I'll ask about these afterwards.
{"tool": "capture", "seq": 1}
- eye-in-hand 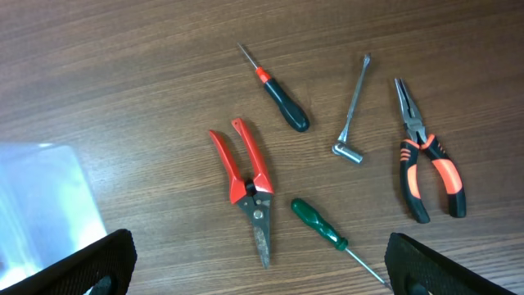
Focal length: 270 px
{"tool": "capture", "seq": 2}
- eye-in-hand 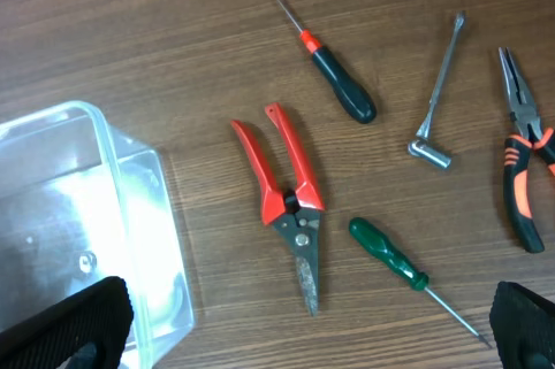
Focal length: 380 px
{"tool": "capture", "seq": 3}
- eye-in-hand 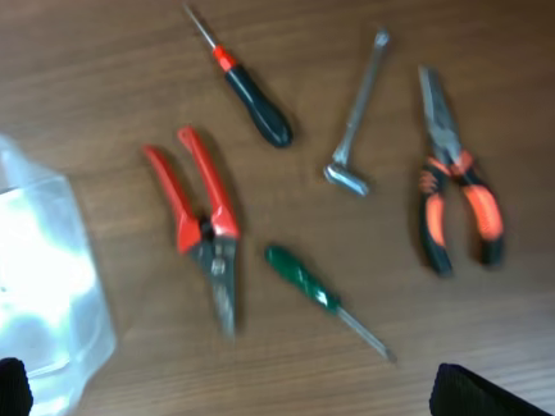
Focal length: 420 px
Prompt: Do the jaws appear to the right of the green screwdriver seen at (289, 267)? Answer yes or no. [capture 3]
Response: No.

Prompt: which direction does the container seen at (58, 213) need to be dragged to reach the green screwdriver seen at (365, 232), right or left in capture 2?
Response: Right.

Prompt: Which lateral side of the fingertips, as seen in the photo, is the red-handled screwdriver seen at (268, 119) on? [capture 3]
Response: Right.

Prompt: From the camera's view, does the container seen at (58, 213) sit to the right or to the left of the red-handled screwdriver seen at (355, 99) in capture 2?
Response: Left.

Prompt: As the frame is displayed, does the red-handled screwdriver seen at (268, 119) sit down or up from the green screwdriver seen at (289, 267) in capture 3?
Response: Up.

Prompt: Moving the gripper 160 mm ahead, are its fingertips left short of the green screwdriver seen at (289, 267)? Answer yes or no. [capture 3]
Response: Yes.

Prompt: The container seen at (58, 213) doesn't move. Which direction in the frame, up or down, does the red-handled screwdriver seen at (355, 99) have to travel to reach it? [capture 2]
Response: Down.

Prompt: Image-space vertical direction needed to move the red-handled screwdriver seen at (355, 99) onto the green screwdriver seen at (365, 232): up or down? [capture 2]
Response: Down.

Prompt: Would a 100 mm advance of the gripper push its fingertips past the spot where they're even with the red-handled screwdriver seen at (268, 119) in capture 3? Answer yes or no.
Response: No.

